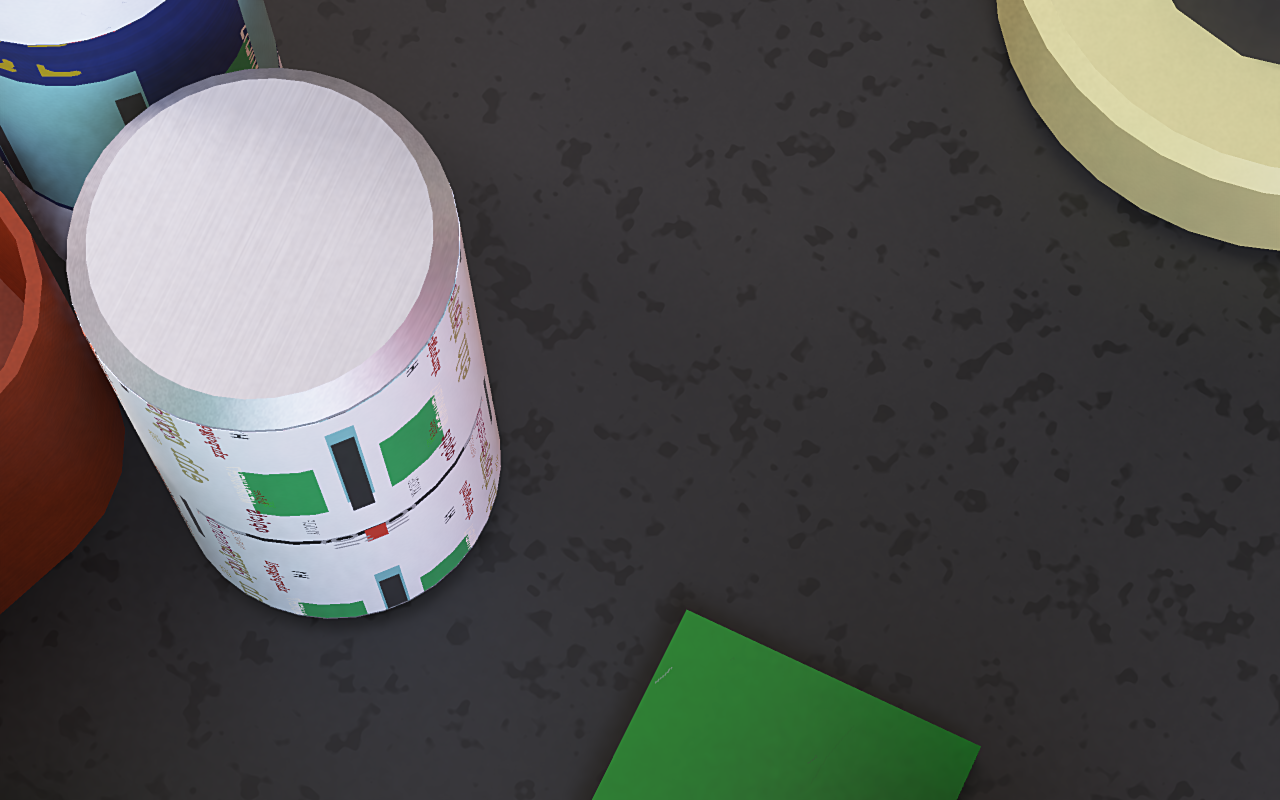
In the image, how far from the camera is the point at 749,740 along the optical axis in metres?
0.567

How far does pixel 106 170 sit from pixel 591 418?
0.145 metres

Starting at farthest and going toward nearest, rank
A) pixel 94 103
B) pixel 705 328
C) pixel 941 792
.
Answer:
pixel 705 328 → pixel 941 792 → pixel 94 103

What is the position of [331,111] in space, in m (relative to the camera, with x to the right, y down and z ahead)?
(-0.052, -0.049, 0.490)

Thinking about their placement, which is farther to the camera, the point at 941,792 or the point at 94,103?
the point at 941,792

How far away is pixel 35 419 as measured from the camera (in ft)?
1.759

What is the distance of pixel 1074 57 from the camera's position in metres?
0.589

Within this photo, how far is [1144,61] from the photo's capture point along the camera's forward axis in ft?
1.926

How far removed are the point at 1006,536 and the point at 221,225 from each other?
188 mm

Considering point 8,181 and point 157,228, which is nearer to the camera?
point 157,228

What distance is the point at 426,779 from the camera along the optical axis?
574 millimetres

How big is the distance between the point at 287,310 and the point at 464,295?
3.5 cm

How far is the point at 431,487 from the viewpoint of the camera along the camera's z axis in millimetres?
535

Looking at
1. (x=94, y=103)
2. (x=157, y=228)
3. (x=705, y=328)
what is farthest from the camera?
(x=705, y=328)

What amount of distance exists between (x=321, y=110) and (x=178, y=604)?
0.139 metres

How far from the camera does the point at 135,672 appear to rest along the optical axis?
0.583 m

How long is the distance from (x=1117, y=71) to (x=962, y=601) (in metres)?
0.112

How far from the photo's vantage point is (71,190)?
0.563 m

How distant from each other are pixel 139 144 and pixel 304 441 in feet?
0.190

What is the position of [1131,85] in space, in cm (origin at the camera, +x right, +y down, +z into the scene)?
(9.9, -6.3, 58.5)

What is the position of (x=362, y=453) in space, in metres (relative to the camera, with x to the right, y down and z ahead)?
(-0.048, 0.009, 0.497)

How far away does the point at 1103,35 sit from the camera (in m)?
0.589

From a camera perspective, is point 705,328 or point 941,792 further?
point 705,328
